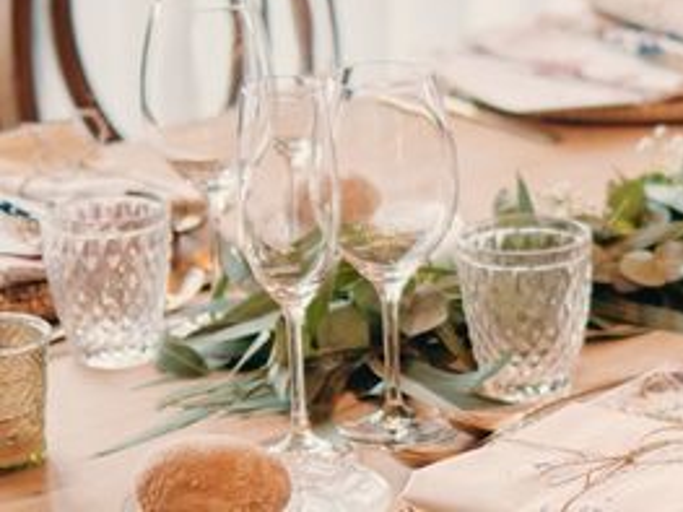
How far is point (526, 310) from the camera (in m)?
2.02
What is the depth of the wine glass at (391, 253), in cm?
194.2
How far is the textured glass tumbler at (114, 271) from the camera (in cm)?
208.8
